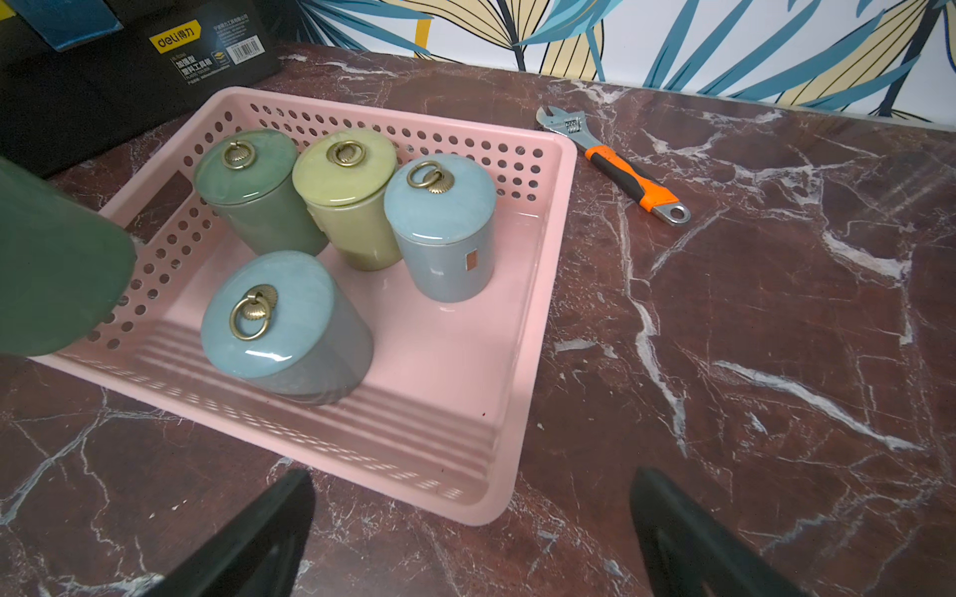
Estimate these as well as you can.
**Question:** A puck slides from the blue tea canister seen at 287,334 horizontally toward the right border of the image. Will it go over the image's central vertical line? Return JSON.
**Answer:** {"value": "yes"}

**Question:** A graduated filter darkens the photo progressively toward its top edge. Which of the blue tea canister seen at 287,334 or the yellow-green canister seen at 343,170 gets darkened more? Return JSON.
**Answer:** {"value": "the yellow-green canister"}

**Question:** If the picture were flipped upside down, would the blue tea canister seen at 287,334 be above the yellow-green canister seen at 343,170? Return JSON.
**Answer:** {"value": "yes"}

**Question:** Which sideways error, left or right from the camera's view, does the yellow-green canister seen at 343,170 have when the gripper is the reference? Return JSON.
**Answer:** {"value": "left"}

